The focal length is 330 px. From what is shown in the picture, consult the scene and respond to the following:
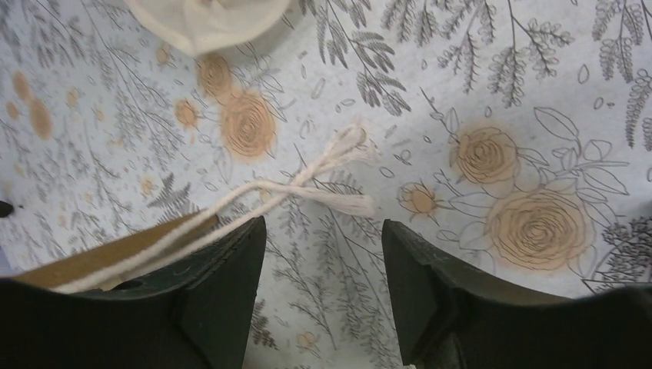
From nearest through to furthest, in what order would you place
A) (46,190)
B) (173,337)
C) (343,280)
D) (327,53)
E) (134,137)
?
(173,337), (327,53), (343,280), (134,137), (46,190)

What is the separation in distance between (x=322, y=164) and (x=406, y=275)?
10.3cm

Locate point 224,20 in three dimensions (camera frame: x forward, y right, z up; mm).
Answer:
(175, -55, 90)

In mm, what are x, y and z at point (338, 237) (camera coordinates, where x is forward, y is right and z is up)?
(201, 7, -30)

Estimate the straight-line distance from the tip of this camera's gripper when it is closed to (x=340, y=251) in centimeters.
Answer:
5.8

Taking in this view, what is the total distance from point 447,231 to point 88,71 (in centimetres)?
31.0

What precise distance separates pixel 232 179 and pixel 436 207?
0.137 meters

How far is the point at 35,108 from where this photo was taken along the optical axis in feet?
1.081

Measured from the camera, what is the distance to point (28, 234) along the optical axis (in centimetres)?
39.9

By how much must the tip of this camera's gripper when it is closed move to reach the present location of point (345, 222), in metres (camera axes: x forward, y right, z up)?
(0.047, 0.013, -0.002)

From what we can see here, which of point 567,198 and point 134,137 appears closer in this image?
point 567,198

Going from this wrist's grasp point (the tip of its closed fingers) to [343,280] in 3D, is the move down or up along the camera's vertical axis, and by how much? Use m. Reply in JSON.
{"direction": "down", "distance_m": 0.039}

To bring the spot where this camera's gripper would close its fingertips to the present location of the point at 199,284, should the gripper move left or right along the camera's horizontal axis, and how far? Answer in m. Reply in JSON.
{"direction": "left", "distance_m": 0.028}

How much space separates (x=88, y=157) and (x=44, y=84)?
0.277ft

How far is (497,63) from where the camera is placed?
0.145 metres

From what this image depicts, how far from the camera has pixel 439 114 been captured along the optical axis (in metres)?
0.161

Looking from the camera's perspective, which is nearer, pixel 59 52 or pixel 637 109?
pixel 637 109

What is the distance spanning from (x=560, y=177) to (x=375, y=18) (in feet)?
0.374

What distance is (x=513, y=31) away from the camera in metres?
0.140

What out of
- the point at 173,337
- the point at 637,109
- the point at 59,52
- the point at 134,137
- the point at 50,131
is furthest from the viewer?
the point at 50,131

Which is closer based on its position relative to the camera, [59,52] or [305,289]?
[305,289]

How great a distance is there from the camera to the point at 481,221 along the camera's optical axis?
0.162 m

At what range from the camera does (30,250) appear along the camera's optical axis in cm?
40.7

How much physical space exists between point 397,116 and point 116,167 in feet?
0.830

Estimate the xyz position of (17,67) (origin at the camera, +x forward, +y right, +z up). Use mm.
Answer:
(327, -310, 121)

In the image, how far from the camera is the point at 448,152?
0.533 feet

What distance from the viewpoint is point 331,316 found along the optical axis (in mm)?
216
